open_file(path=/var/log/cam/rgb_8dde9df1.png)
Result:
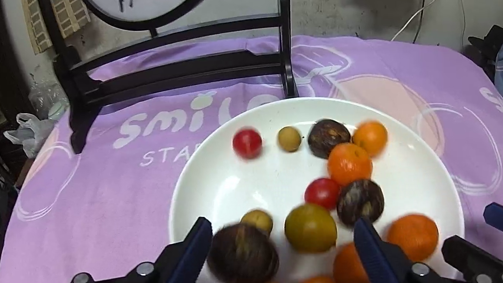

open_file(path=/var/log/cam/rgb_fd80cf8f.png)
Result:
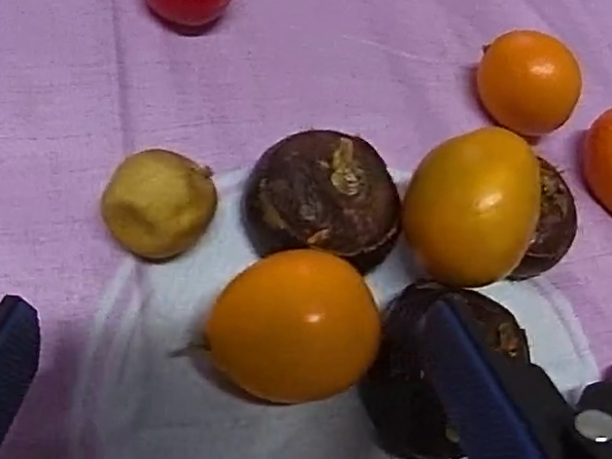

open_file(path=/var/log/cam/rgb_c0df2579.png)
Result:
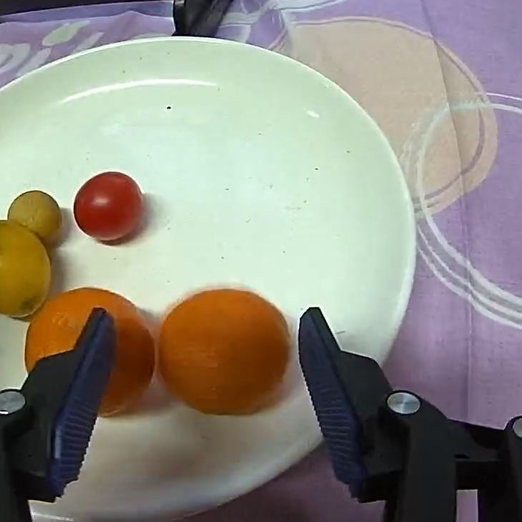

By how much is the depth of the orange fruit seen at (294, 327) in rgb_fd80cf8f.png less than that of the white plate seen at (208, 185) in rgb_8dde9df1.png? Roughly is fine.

10 cm

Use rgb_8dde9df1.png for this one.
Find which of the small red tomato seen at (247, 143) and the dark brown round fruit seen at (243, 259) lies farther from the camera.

The small red tomato

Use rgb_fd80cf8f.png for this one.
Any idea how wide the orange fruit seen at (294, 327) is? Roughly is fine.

4 cm

